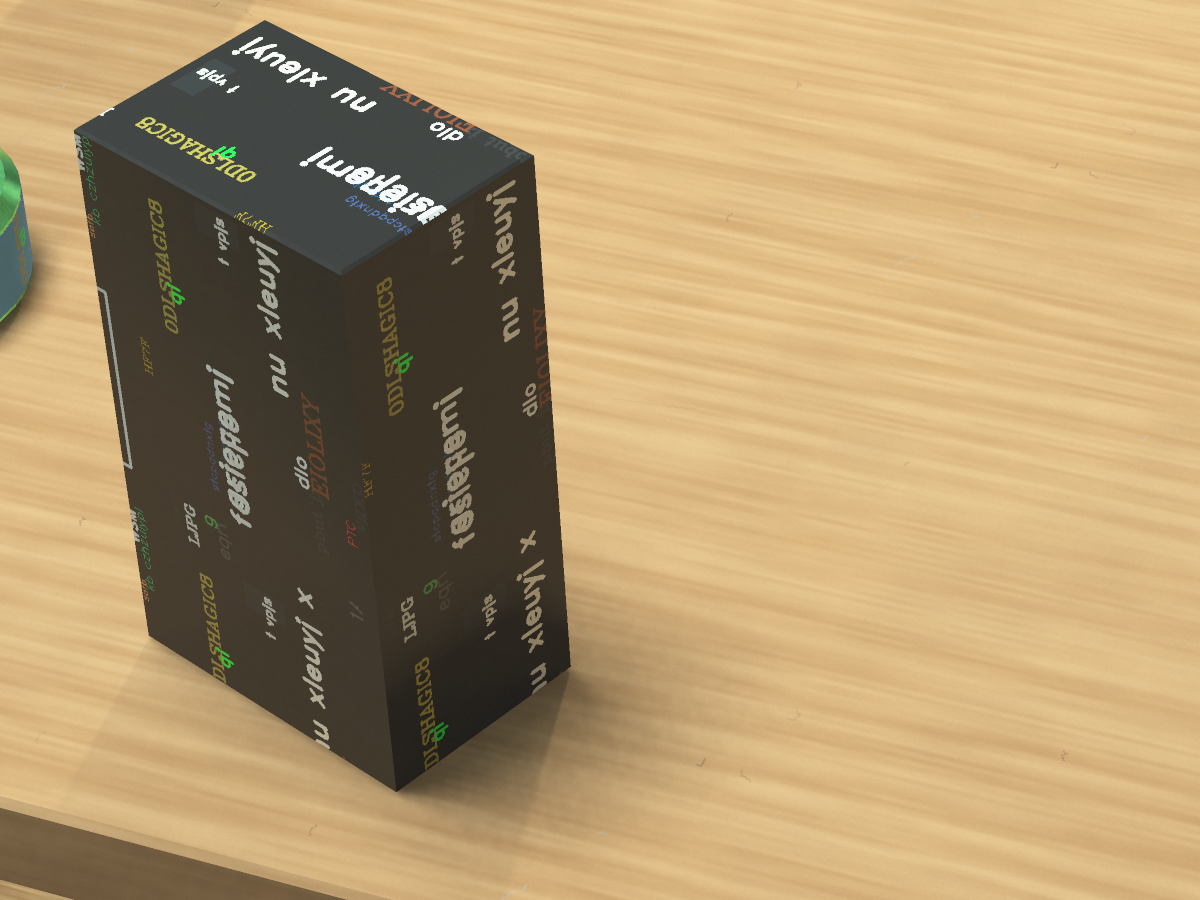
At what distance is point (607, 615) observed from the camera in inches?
45.25

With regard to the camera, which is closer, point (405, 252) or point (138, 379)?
point (405, 252)

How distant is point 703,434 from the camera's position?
3.962 ft

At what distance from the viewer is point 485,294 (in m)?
1.044

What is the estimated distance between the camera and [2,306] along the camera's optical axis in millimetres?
1257

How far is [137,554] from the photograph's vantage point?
1.134m

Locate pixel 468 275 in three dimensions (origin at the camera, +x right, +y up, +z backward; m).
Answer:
(-0.031, 0.041, -1.036)

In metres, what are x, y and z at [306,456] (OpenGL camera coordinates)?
(-0.070, -0.002, -1.051)

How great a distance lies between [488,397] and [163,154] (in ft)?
0.317

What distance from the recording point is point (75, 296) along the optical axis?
4.177 feet

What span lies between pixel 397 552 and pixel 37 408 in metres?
0.207

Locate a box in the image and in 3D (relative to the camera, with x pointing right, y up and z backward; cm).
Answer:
(332, 396), at (-6.2, 1.2, -103.0)

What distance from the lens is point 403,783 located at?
1.099 meters

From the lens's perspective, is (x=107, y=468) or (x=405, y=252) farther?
(x=107, y=468)

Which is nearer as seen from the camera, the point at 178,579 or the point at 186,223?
the point at 186,223

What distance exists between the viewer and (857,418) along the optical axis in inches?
47.63

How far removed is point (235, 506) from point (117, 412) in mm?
43

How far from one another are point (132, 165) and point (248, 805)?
166 millimetres
